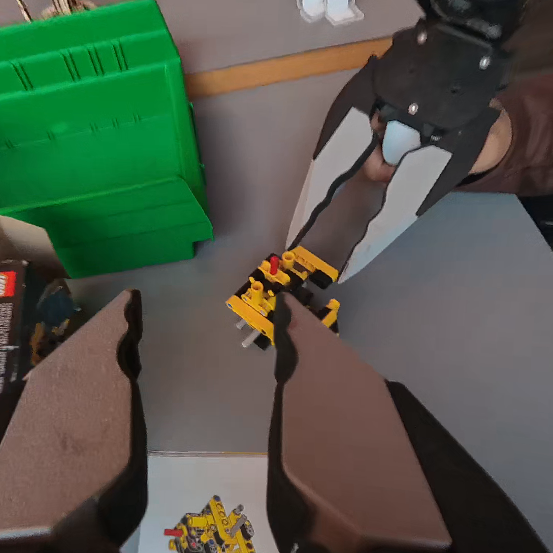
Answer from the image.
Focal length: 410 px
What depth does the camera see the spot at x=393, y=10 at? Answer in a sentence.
The range from the camera to the spot at x=393, y=10 is 0.502 m.
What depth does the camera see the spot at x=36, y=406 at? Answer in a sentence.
The range from the camera to the spot at x=36, y=406 is 0.075 m.
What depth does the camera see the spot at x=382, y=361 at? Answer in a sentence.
The range from the camera to the spot at x=382, y=361 is 0.310 m.
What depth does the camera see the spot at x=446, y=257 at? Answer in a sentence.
The range from the camera to the spot at x=446, y=257 is 0.363 m.
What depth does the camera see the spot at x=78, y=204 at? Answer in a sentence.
The range from the camera to the spot at x=78, y=204 is 0.256 m.
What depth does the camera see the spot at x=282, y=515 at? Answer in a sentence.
The range from the camera to the spot at x=282, y=515 is 0.070 m.
